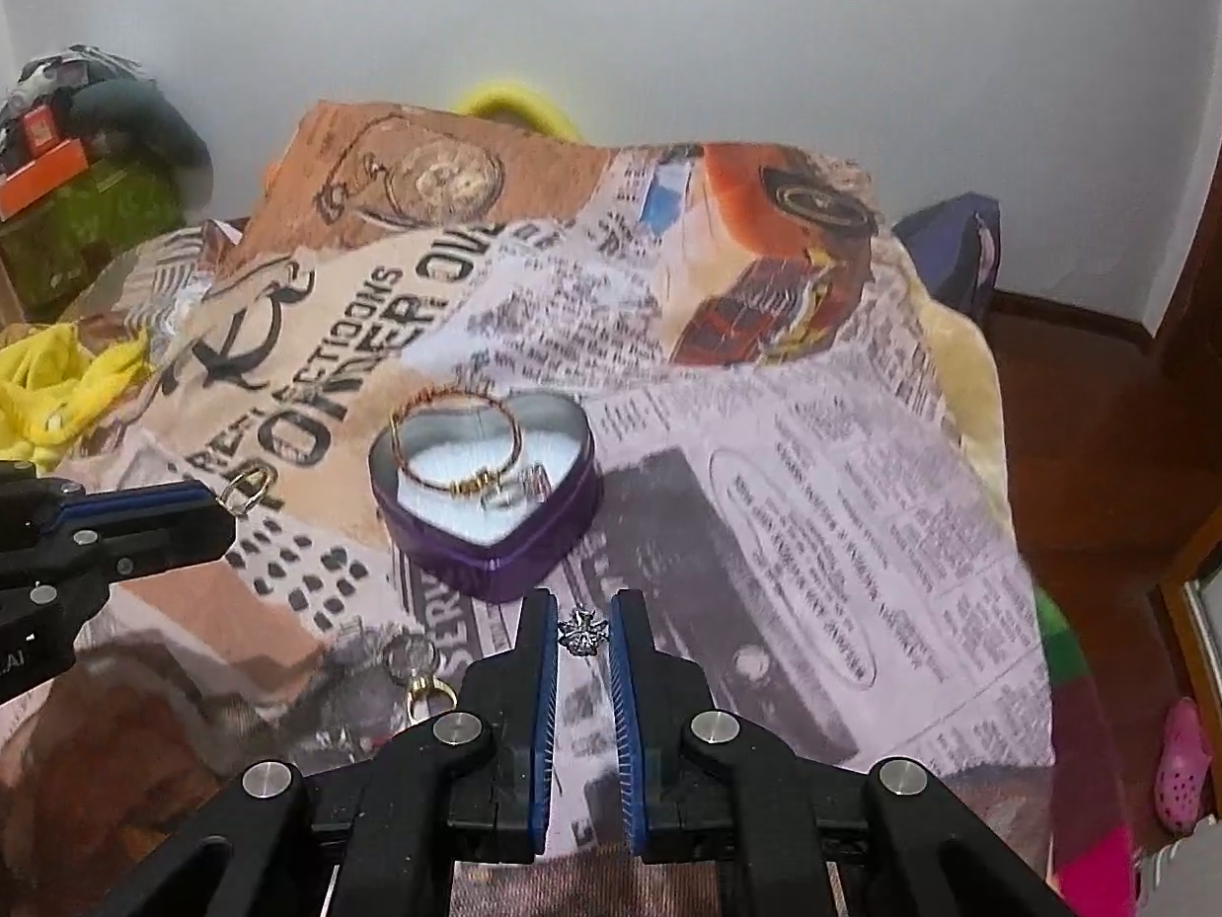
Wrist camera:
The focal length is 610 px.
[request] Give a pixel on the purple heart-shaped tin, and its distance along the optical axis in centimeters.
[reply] column 492, row 544, 21.8 cm
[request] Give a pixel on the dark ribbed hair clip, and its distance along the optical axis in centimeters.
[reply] I can't tell, because I don't see any dark ribbed hair clip.
